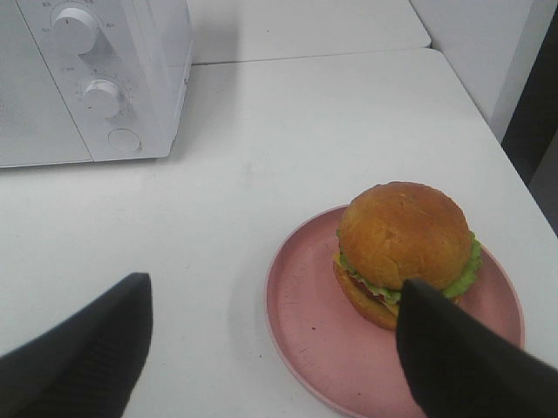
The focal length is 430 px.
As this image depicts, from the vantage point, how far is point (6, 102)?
45.5cm

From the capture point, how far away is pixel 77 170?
54.3 cm

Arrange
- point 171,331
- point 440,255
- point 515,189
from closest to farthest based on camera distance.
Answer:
point 440,255 < point 171,331 < point 515,189

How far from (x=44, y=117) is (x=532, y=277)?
512mm

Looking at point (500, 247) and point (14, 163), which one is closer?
point (500, 247)

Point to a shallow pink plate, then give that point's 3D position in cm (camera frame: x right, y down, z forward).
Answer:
(306, 304), at (2.4, 9.9, 39.0)

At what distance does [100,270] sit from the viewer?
1.440 feet

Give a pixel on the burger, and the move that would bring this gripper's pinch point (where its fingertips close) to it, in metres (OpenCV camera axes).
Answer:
(400, 232), offset (0.089, -0.003, 0.202)

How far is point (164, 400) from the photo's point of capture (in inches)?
13.73

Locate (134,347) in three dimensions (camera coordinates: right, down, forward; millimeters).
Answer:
(-34, 36, 103)

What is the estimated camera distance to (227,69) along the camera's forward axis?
26.17 inches

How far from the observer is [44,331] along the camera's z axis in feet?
1.307

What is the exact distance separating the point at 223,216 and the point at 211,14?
467 millimetres

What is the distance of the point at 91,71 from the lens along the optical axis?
17.14 inches

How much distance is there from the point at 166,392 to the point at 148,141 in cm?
27.5

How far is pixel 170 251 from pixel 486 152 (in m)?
0.375

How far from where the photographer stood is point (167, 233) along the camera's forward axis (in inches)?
18.21

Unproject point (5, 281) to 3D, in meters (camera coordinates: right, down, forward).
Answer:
(-0.273, 0.088, 0.439)

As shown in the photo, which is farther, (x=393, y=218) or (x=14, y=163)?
(x=14, y=163)
